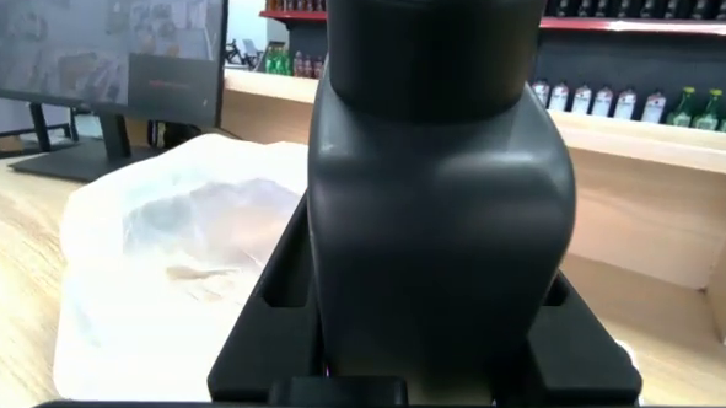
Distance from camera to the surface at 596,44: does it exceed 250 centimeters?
No.

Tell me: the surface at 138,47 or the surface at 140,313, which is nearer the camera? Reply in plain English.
The surface at 140,313 is closer to the camera.

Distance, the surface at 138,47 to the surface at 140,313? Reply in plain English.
roughly 53 centimeters

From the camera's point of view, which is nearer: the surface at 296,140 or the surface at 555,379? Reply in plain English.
It's the surface at 555,379.

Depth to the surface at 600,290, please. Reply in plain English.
Around 44 centimeters.

